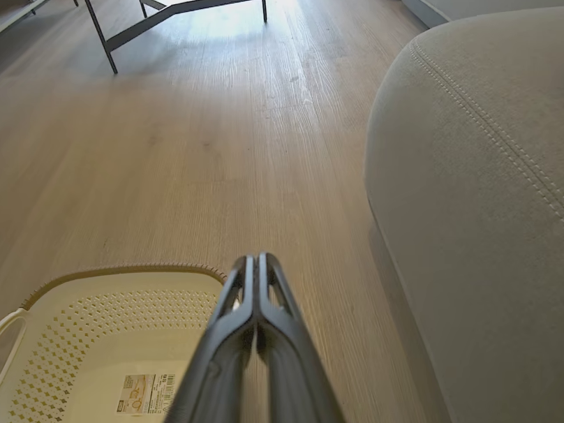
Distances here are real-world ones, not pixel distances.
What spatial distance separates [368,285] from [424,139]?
29.5 cm

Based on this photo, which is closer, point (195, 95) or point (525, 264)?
point (525, 264)

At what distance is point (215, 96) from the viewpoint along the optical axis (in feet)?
3.50

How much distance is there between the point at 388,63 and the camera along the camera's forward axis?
110.0 centimetres

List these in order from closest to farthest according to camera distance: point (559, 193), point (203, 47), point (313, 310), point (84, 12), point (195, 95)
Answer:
1. point (559, 193)
2. point (313, 310)
3. point (195, 95)
4. point (203, 47)
5. point (84, 12)

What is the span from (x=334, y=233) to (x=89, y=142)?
76.8cm

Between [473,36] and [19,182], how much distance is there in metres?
1.05

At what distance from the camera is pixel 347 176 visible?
2.496 feet

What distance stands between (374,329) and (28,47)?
2.09m

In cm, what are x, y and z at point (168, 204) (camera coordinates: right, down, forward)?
(-25.4, -1.7, 75.5)

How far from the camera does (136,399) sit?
18.37 inches

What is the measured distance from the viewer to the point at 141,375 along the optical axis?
0.49 meters

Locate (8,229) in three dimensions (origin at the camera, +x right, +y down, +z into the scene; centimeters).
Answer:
(-63.9, 4.4, 74.9)

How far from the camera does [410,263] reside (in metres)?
0.41

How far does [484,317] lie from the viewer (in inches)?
10.73

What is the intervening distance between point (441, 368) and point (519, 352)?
12.8 centimetres

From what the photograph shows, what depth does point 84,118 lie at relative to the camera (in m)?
1.07

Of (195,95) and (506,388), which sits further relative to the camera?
(195,95)

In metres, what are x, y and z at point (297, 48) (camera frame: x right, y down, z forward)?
(0.057, -0.591, 1.245)

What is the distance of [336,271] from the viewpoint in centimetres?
60.1

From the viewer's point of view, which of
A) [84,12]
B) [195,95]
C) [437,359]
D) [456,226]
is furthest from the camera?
[84,12]

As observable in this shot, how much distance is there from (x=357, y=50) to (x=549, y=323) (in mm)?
1154

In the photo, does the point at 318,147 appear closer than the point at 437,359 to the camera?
No
